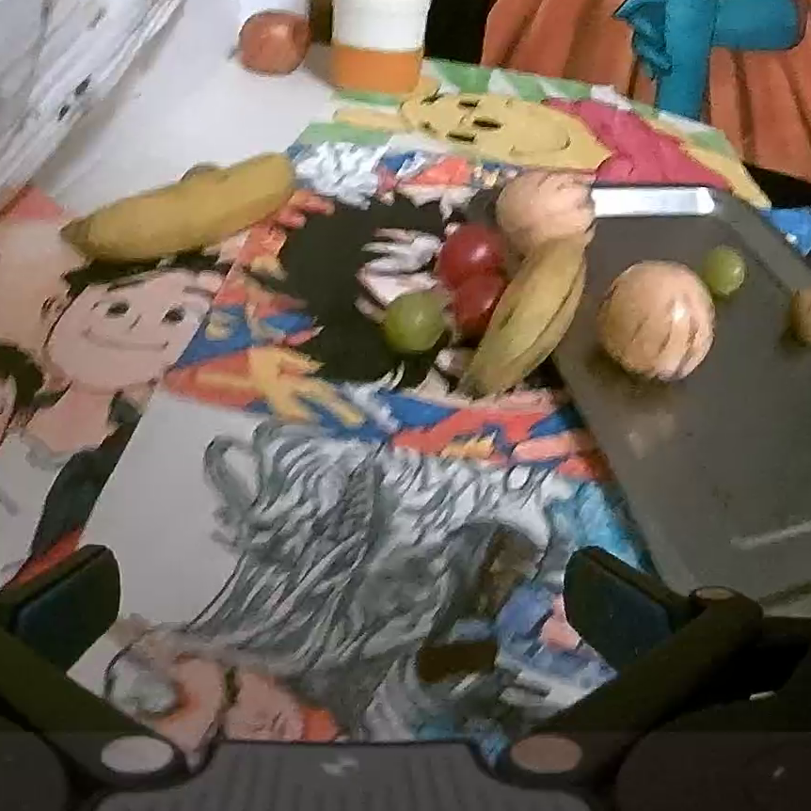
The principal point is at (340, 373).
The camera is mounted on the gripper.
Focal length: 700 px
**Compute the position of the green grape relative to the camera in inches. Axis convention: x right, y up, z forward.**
(1.2, 1.0, 11.2)

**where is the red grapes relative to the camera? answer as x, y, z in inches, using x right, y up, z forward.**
(2.3, 2.1, 12.7)

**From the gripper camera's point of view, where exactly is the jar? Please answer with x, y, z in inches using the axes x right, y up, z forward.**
(1.3, 11.3, 20.4)

